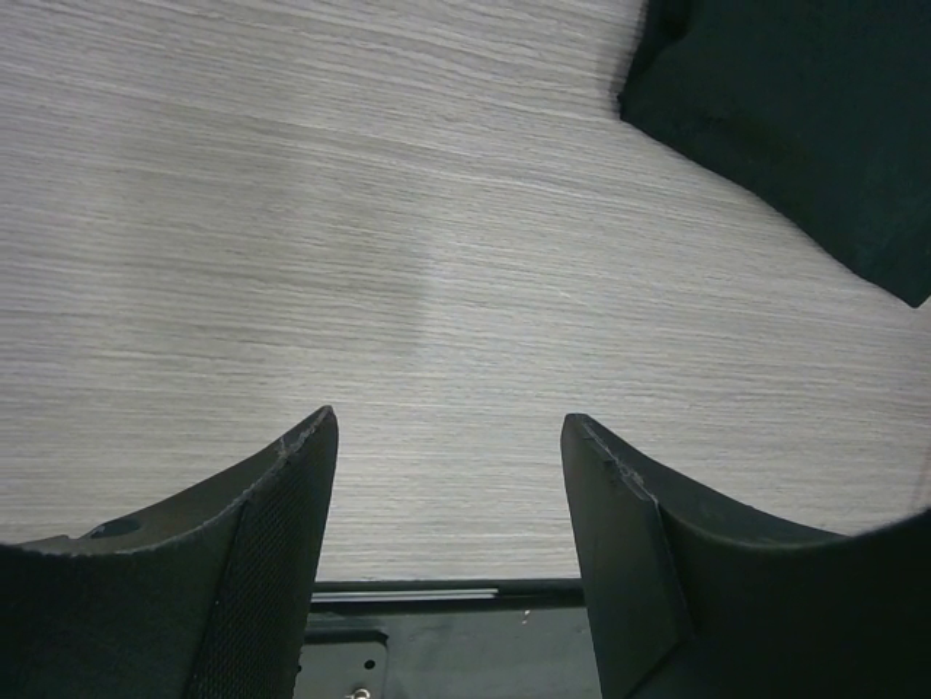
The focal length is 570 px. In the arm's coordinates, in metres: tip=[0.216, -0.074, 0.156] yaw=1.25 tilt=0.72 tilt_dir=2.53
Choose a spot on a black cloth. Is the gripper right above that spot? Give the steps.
Black cloth: at (796, 98)
Spot straight below the gripper: (385, 334)
Error right in the image ≈ 0.214 m
Error up in the image ≈ 0.121 m
Image right, in the arm's axes = (cos(yaw), sin(yaw)) = (cos(1.25), sin(1.25)) = (0.315, 0.949)
Image up, in the arm's axes = (-sin(yaw), cos(yaw)) = (-0.949, 0.315)
Move = error right · image right + error up · image up = 0.214 · (0.315, 0.949) + 0.121 · (-0.949, 0.315) = (-0.047, 0.241) m
Goal = tip + move = (0.216, -0.074) + (-0.047, 0.241) = (0.169, 0.167) m
Distance to move = √((-0.047)² + 0.241²) = 0.246 m
Lined up (within 0.02 m)? 0.246 ≥ 0.02, so no
